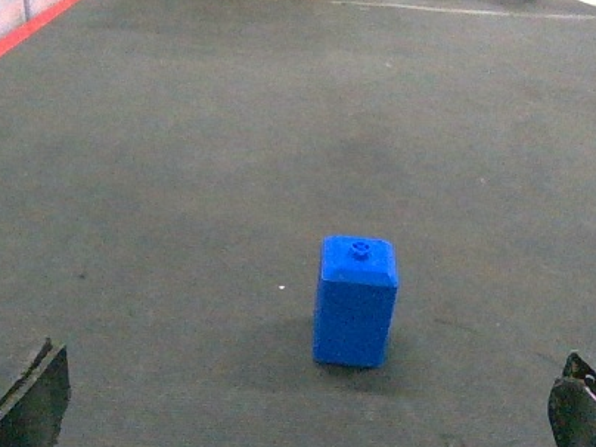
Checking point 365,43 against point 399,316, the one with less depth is point 399,316.
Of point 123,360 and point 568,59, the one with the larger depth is point 568,59.
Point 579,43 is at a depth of 1186 mm.
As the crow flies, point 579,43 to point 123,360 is 1138 mm.
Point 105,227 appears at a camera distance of 498 mm.
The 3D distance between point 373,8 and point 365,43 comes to 332 mm.
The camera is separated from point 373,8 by 1360 mm.
